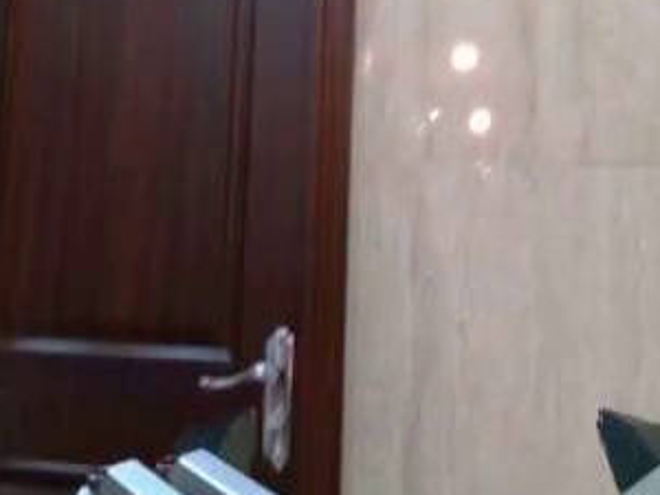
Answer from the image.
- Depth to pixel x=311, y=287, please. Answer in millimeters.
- 900 millimeters
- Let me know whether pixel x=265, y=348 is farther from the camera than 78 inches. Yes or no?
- No
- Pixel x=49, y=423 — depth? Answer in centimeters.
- 109.0 centimeters
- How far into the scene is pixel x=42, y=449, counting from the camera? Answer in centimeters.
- 108.8 centimeters
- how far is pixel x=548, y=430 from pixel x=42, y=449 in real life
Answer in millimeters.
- 720 millimeters
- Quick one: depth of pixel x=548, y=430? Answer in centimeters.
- 82.3 centimeters
